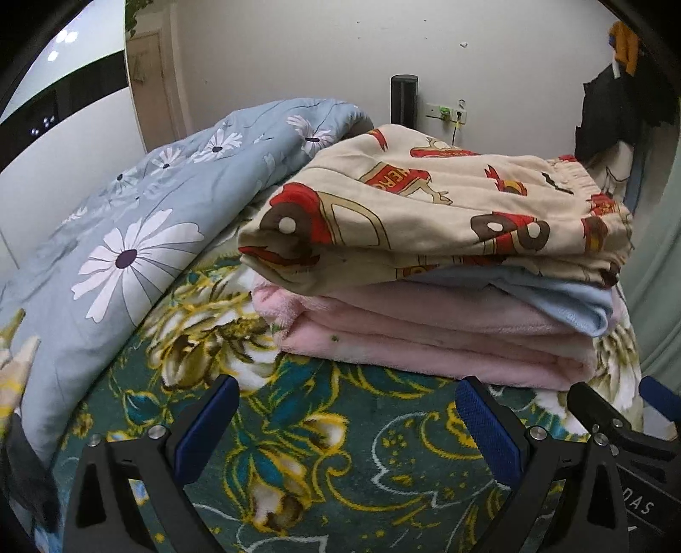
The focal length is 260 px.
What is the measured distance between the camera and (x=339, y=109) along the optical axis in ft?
1.829

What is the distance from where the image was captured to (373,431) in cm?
16.2

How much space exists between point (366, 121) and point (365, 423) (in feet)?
2.430

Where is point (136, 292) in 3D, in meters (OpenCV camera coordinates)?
(-0.241, -0.006, 0.232)

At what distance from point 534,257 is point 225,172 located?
417 millimetres

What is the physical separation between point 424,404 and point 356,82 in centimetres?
182.5

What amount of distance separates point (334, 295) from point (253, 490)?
153 mm

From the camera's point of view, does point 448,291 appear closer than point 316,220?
No

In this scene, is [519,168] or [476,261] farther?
[519,168]

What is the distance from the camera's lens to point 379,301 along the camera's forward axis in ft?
0.570

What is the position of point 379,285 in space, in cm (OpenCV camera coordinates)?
(2.3, -0.8, 17.1)

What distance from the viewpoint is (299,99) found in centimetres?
57.2

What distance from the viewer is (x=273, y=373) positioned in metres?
0.198

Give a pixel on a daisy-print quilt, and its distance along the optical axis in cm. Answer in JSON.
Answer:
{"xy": [128, 238], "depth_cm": 27.4}

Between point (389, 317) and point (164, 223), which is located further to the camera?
point (164, 223)

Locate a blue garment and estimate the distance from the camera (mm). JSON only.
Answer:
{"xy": [553, 298], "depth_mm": 125}

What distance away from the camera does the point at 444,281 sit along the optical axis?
0.509 ft

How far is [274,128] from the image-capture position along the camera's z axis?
446 millimetres

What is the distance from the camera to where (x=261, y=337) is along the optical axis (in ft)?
0.728
